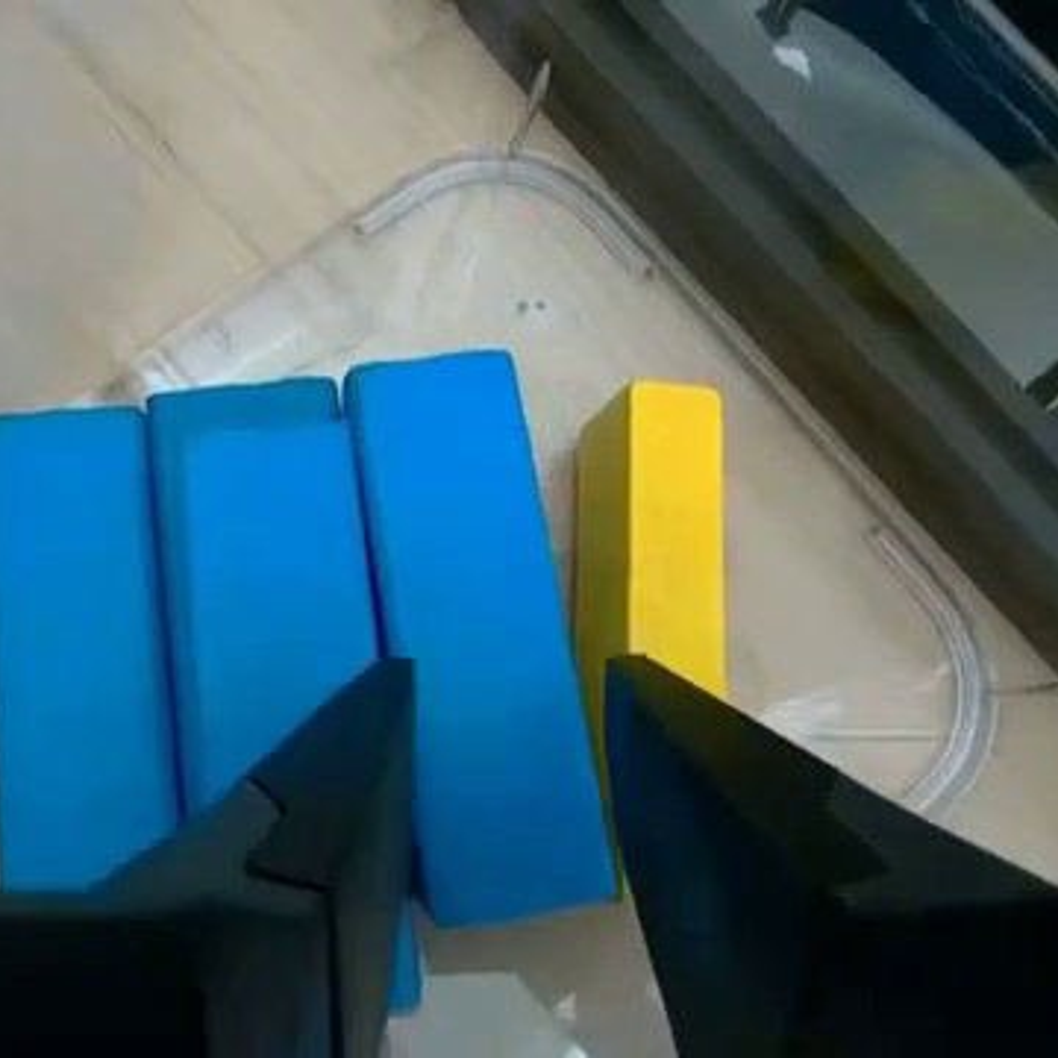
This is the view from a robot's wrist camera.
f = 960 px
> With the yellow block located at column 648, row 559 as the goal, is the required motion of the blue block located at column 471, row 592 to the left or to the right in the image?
Right.
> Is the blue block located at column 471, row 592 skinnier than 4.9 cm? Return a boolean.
True
